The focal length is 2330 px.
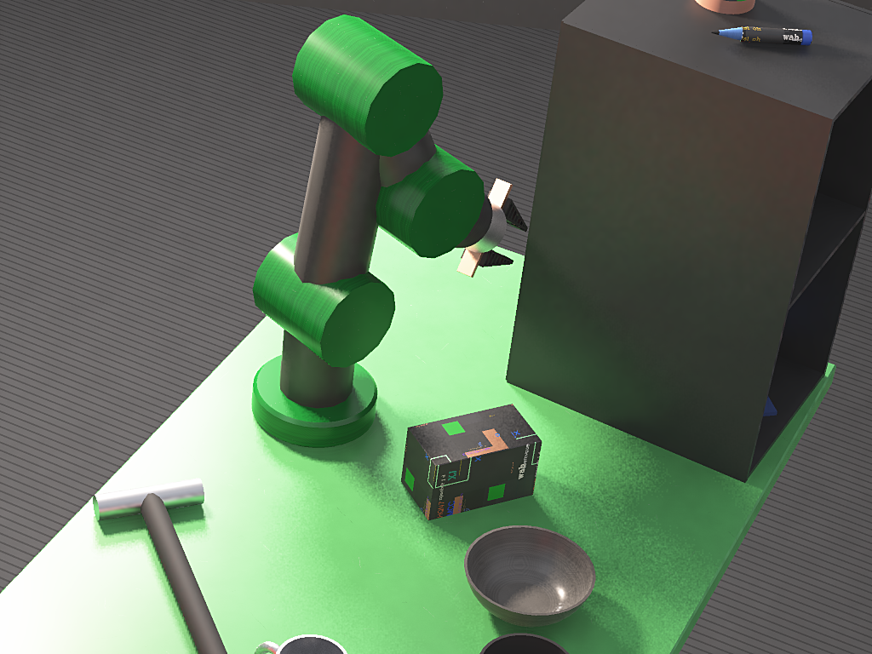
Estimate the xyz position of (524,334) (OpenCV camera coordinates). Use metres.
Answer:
(0.097, 0.008, 2.577)

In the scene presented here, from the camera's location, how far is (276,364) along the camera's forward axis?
2549 millimetres

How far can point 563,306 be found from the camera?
8.304 ft

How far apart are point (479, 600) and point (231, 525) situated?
27.6 centimetres

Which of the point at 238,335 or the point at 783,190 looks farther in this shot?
the point at 238,335

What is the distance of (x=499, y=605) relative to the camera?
226.1cm

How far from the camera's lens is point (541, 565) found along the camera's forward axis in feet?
7.746

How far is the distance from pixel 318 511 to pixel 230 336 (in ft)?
5.664

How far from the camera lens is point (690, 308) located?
8.031 ft

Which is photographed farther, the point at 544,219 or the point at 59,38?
the point at 59,38

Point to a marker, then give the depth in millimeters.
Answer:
(768,35), 2354 millimeters

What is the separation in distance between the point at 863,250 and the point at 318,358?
2.315 metres

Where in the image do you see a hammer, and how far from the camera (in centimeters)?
(169,547), 230.7 centimeters

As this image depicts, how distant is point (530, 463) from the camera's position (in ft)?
8.000

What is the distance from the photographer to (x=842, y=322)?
14.273 feet

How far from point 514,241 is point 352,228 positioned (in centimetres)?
209.5

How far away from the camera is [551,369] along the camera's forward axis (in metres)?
2.582

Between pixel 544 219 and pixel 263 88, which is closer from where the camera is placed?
pixel 544 219

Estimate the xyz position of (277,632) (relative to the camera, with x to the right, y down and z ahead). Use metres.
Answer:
(-0.154, 0.296, 2.263)
